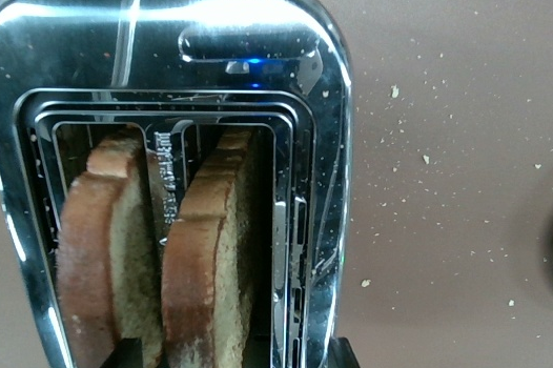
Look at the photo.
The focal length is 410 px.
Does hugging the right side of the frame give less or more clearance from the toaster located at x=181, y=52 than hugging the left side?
more
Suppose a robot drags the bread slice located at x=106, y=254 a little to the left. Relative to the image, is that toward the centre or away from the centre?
away from the centre
